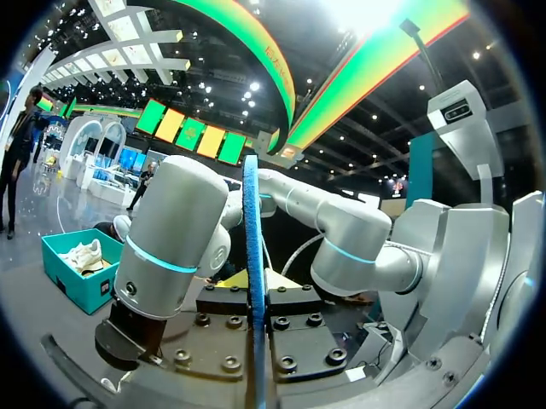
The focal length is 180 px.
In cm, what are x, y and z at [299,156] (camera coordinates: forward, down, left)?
(710.6, -190.0, -139.6)

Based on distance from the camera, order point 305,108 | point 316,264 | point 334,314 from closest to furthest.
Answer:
point 316,264 → point 334,314 → point 305,108

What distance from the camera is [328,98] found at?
3923 millimetres

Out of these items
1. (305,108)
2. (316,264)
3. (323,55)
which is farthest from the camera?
(305,108)

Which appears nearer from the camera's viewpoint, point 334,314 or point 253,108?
point 334,314

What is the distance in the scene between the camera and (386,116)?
14.026ft

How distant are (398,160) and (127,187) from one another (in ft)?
31.368

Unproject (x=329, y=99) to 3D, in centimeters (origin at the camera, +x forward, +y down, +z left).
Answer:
(393.3, -270.2, -167.0)

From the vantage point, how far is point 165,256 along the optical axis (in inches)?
6.05

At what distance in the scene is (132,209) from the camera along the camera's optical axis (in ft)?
13.251

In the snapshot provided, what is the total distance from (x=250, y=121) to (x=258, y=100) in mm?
1342

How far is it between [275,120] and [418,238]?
6662mm

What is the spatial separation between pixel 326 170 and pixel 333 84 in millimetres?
4467

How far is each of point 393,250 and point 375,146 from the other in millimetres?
7137

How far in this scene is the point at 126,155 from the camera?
494.4cm

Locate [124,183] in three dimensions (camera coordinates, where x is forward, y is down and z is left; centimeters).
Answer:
(421.0, -58.3, 421.6)

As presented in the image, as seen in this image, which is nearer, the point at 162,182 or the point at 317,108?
the point at 162,182

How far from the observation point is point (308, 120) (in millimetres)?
5099

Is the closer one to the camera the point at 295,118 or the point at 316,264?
the point at 316,264

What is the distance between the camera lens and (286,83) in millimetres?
4052

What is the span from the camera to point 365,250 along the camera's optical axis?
0.275 metres

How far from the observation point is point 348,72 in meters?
2.862

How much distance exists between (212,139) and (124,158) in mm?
3555
